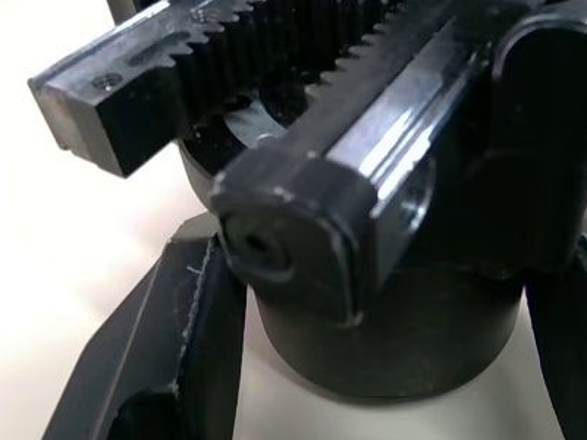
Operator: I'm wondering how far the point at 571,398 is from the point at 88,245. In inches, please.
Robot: ~4.0in
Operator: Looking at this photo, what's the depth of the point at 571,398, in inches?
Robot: 2.8in or so.
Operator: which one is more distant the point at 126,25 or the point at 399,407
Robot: The point at 399,407 sits farther back.
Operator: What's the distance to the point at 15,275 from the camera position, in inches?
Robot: I'd say 5.1in.
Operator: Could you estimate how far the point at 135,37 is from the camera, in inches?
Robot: Depth: 2.5in.
